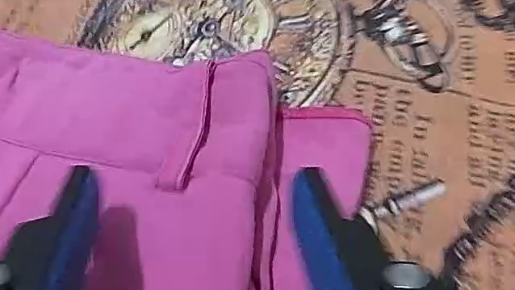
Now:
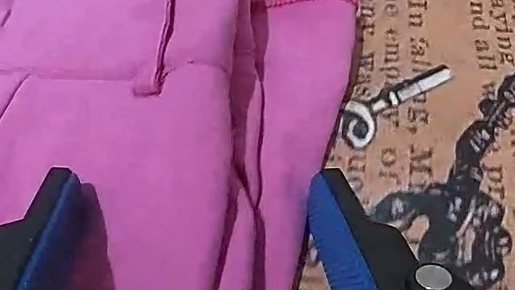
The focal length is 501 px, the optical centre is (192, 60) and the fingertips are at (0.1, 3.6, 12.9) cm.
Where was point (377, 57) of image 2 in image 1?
[382, 166]
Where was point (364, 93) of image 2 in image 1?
[368, 198]
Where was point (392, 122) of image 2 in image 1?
[391, 227]
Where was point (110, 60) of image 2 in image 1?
[132, 150]
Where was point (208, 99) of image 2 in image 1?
[233, 209]
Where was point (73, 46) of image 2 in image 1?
[93, 126]
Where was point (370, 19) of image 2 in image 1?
[379, 128]
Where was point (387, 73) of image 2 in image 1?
[390, 182]
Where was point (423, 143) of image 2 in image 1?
[415, 249]
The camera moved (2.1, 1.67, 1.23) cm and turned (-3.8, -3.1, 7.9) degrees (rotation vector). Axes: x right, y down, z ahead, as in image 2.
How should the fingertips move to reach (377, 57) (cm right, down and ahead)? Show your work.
Match in image 1: (382, 166)
Lens distortion: too large to triangulate
Depth ≈ 14.7 cm
Right of the camera ≈ 5.7 cm
Down from the camera ≈ -0.1 cm
Offset = (right, down, depth) − fingertips = (5.7, -0.1, 14.7) − (0.1, 3.6, 12.9) = (5.6, -3.7, 1.8) cm
Between the fingers? no
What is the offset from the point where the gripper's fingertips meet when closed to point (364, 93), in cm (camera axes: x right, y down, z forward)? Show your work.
Match in image 1: (368, 198)
Lens distortion: too large to triangulate
Depth ≈ 13.9 cm
Right of the camera ≈ 5.0 cm
Down from the camera ≈ 1.0 cm
Offset = (right, down, depth) − fingertips = (5.0, 1.0, 13.9) − (0.1, 3.6, 12.9) = (4.9, -2.6, 1.0) cm
Between the fingers? no
